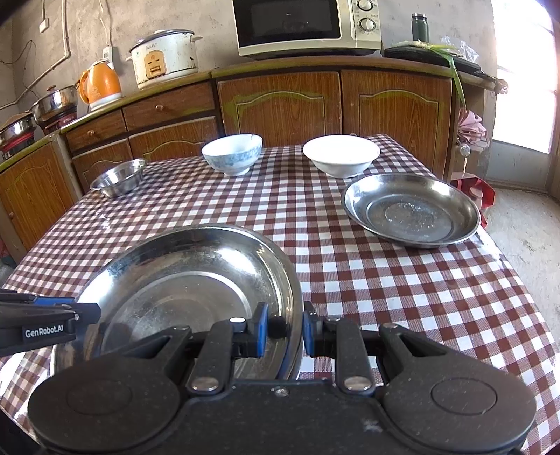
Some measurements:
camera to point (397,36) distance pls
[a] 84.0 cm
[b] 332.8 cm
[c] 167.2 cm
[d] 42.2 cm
[a] 84.0 cm
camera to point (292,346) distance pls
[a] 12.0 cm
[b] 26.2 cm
[a] 12.0 cm
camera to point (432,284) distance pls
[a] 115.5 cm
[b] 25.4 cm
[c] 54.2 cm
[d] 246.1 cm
[b] 25.4 cm
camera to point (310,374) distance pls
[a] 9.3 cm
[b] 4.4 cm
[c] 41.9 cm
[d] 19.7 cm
[d] 19.7 cm
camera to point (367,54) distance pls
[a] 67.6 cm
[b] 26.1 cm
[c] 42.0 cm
[a] 67.6 cm
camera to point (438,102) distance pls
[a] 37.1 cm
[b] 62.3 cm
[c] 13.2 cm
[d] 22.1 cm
[b] 62.3 cm
